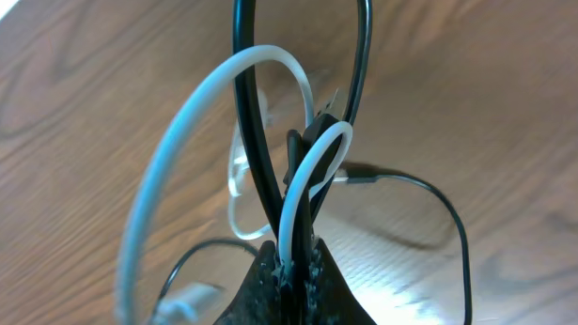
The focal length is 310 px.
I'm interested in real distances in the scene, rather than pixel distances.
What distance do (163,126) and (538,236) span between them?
0.368 m

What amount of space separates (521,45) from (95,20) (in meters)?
0.432

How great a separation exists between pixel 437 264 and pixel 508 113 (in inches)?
5.87

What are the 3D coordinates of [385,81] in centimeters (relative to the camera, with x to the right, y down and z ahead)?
(9.1, -7.6, 28.7)

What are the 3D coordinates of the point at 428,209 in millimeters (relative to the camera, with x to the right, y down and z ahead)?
(127, 43, 278)

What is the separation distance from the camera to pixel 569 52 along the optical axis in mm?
263

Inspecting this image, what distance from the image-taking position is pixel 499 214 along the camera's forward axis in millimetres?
269

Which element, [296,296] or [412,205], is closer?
[296,296]

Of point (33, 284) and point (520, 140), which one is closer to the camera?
point (520, 140)

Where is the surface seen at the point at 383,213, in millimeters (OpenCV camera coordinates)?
(88, 48, 284)

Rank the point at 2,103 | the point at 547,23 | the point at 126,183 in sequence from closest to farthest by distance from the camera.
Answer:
the point at 547,23
the point at 126,183
the point at 2,103

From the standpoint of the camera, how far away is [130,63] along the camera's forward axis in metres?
0.328

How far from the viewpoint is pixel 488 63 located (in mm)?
273

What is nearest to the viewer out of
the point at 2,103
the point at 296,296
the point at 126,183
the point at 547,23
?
the point at 296,296

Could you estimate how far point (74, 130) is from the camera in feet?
1.105

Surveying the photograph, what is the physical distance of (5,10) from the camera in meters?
0.348

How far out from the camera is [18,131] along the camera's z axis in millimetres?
348

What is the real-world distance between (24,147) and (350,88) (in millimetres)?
372

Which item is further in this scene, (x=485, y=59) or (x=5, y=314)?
(x=5, y=314)

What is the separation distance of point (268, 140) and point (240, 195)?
0.204 feet

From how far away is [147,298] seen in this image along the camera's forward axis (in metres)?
0.319

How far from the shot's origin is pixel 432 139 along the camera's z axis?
27.9cm

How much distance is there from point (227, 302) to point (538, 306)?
0.920 feet
